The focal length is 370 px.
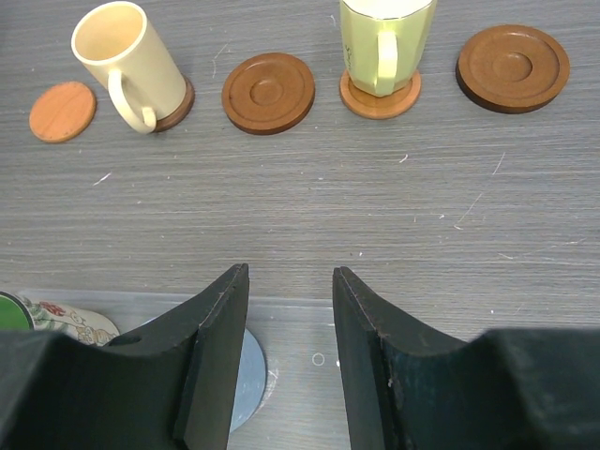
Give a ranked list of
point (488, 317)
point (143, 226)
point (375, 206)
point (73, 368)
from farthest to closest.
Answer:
point (143, 226) → point (375, 206) → point (488, 317) → point (73, 368)

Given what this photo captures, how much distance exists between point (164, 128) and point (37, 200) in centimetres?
17.4

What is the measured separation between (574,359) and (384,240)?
328 millimetres

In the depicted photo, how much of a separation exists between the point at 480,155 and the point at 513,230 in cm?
8.3

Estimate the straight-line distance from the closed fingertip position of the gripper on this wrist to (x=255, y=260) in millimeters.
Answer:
222

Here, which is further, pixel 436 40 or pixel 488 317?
pixel 436 40

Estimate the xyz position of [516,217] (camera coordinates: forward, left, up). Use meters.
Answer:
(0.344, -0.208, 0.012)

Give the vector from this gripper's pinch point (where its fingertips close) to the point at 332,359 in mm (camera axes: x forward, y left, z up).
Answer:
(175, -35, -97)

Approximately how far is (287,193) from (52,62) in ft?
1.323

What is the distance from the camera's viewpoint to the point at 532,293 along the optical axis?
1.049 ft

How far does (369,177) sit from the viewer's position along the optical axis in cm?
38.0

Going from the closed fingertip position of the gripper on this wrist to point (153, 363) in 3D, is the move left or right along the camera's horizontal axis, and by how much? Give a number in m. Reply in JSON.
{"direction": "left", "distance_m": 0.018}

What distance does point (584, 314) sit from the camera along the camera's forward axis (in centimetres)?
30.8

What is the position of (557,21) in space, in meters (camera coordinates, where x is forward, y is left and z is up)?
(0.411, -0.295, 0.234)

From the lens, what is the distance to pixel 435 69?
41.3 cm

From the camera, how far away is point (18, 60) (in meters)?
0.521

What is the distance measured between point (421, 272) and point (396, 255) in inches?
1.08

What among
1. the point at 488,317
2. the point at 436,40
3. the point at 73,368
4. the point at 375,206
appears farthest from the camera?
the point at 436,40

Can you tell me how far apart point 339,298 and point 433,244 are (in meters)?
0.252

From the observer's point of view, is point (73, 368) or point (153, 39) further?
point (153, 39)

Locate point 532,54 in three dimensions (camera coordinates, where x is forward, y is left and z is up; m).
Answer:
(0.389, -0.254, 0.186)

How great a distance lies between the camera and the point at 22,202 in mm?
436

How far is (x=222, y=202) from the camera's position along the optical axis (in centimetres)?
39.5

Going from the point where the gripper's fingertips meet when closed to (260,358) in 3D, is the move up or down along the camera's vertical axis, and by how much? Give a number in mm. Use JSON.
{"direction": "down", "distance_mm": 97}

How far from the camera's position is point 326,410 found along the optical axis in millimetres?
312

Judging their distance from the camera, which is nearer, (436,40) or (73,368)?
(73,368)

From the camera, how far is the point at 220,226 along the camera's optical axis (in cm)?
38.6
